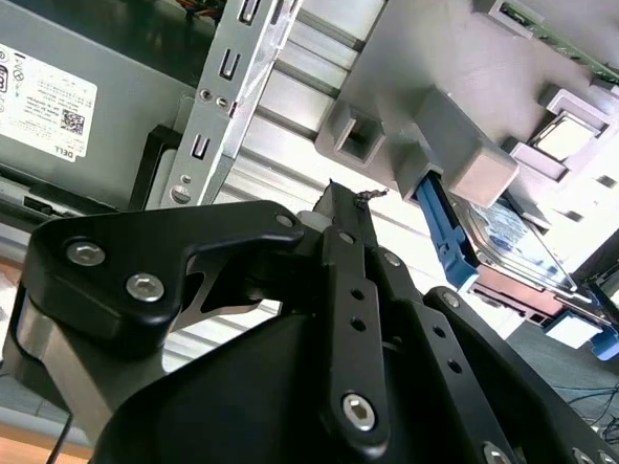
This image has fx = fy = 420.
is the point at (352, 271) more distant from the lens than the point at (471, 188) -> No
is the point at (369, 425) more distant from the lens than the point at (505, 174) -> No
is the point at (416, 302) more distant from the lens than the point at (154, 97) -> No
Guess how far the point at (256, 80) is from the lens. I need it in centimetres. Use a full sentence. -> The point at (256, 80) lies at roughly 20.6 centimeters from the camera.
